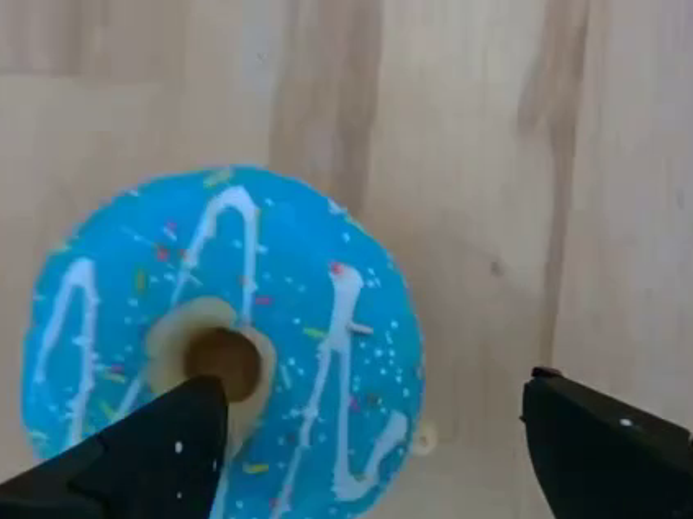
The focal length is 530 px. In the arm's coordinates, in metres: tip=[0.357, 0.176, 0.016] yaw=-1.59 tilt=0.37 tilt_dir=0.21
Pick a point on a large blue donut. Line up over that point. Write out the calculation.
Large blue donut: at (221, 369)
Going straight down, the gripper lands at: (373, 386)
Gap right in the image ~ -0.029 m
Gap up in the image ~ 0.004 m
Image right, in the arm's axes = (cos(yaw), sin(yaw)) = (cos(-1.59), sin(-1.59)) = (-0.019, -1.000)
Image up, in the arm's axes = (-sin(yaw), cos(yaw)) = (1.000, -0.019)
Move = gap right * image right + gap up * image up = -0.029 * (-0.019, -1.000) + 0.004 * (1.000, -0.019) = (0.005, 0.029) m
Goal = tip + move = (0.357, 0.176) + (0.005, 0.029) = (0.362, 0.205) m
Length of the move = sqrt(0.005**2 + 0.029**2) = 0.029 m
Lined up before moving (within 0.02 m)? 0.029 >= 0.02, so no
